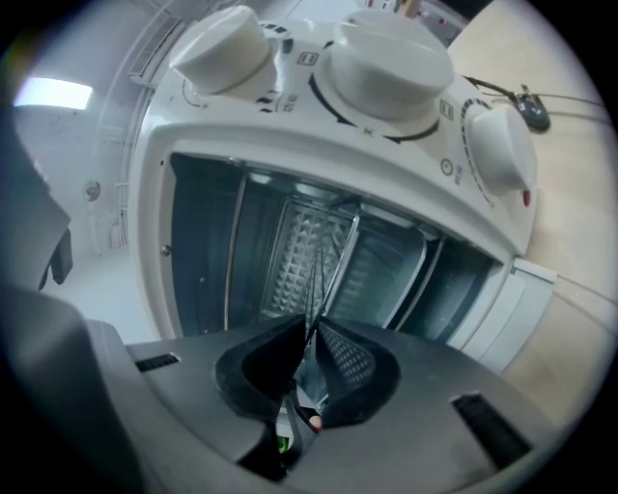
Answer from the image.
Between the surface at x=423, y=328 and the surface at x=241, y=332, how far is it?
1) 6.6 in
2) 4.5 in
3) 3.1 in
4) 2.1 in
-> 1
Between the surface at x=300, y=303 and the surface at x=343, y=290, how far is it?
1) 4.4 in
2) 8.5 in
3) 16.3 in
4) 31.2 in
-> 1
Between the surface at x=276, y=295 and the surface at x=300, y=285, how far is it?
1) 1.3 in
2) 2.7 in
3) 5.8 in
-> 2
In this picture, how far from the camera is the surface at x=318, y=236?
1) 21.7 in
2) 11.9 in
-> 2
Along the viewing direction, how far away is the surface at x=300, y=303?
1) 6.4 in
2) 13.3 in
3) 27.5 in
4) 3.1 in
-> 2
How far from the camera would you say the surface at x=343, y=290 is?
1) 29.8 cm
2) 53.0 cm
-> 1
